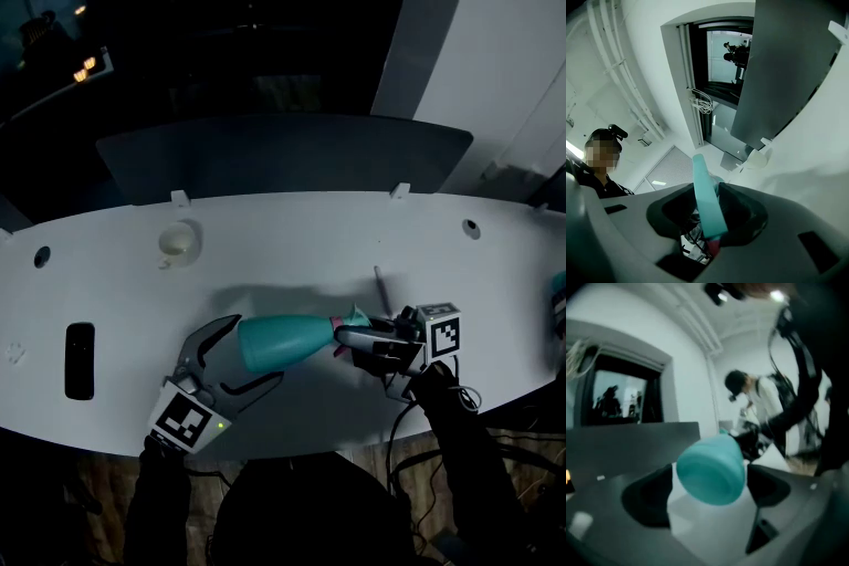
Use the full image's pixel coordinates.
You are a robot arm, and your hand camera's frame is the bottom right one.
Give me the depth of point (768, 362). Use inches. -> I'd estimate 53.6 in.
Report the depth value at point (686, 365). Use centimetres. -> Point (686, 365) sits about 100.5 cm away.
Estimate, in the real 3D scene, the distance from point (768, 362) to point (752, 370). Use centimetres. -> That's roughly 44.0 cm.
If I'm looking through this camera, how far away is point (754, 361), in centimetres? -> Somewhere near 149.3 cm.
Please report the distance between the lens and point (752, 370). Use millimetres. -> Somewhere near 1549 mm.
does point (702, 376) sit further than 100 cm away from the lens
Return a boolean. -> True
